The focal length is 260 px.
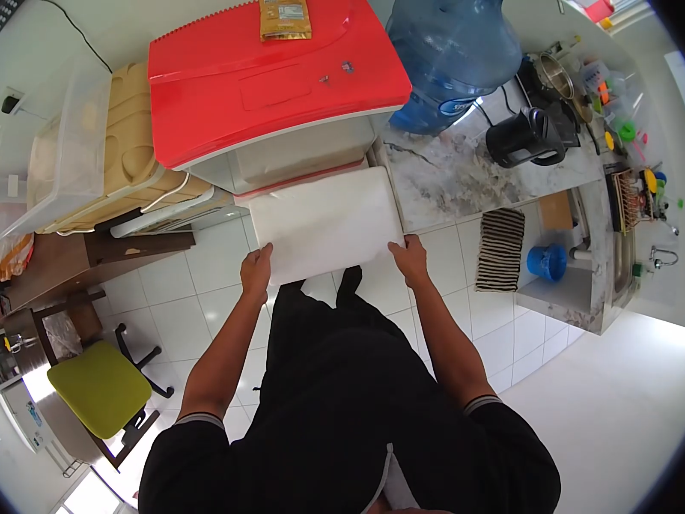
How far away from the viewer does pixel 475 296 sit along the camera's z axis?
147.8 cm

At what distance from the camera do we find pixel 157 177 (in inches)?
14.66

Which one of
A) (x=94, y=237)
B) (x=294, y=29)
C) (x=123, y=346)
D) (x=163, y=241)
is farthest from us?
(x=123, y=346)

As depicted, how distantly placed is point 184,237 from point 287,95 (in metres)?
1.200

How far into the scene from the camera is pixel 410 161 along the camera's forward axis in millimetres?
636

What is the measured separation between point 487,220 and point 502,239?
0.170 m

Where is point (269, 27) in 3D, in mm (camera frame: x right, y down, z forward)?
(-94, -312, 247)

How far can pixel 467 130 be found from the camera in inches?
25.06

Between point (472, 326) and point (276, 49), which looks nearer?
point (276, 49)

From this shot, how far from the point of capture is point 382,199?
65.7 centimetres

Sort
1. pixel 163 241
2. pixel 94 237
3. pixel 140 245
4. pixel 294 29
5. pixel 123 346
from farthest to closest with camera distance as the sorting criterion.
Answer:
1. pixel 123 346
2. pixel 163 241
3. pixel 140 245
4. pixel 94 237
5. pixel 294 29

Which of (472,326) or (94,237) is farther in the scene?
(472,326)

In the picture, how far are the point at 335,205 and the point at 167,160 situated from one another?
1.391ft

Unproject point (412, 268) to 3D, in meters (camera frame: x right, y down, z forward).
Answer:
(0.149, 0.026, 0.550)

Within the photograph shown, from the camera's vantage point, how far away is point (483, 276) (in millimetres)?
1475

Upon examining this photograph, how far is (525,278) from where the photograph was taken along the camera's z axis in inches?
58.14

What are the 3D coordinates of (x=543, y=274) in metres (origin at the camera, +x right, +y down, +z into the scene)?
(1.283, 0.121, 1.315)

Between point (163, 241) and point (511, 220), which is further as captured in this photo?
point (511, 220)

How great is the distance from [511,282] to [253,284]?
5.368 ft

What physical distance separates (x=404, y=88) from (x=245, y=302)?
0.467 meters

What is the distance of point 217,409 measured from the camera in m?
0.329

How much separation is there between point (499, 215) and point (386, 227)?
1.227 metres

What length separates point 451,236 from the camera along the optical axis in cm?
145.5
